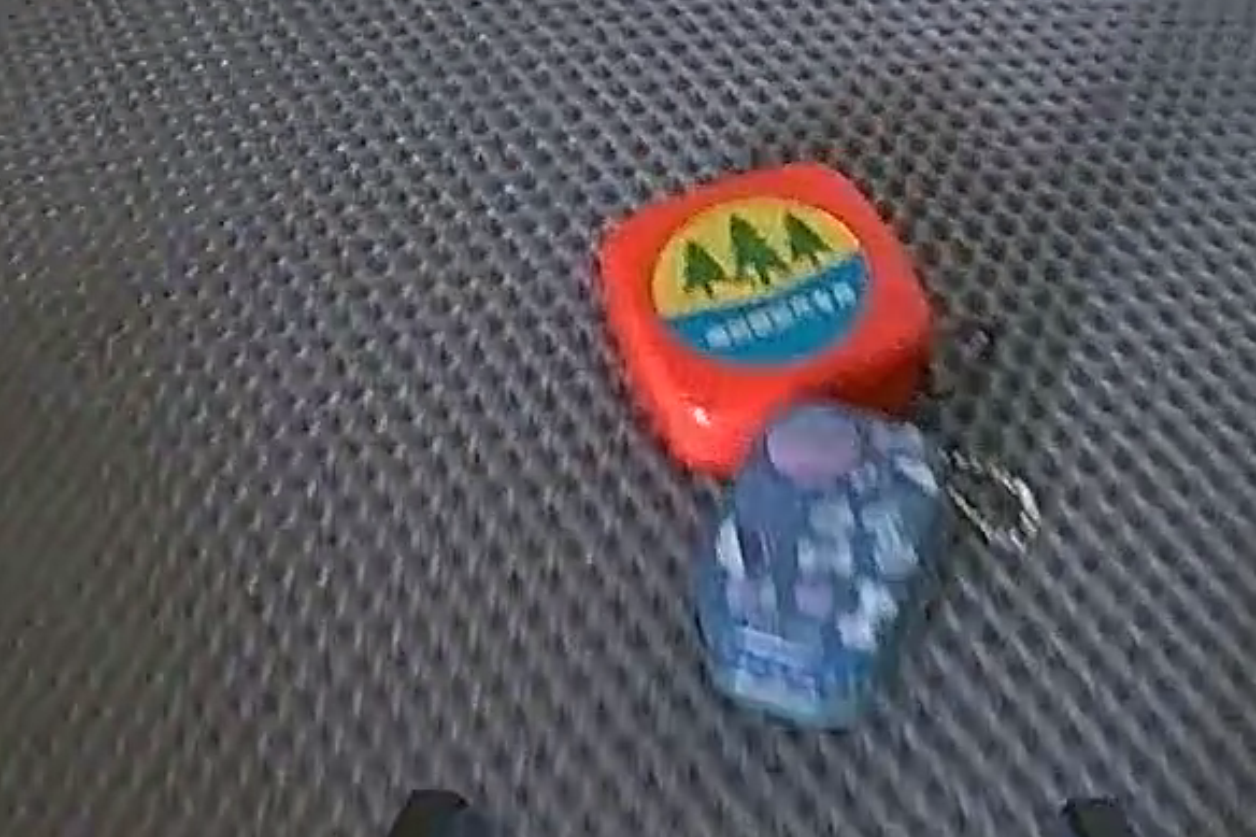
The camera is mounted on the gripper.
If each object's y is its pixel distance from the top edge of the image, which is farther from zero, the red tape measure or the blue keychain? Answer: the blue keychain
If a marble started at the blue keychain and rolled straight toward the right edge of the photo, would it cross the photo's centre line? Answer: no
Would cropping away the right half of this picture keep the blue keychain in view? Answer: no
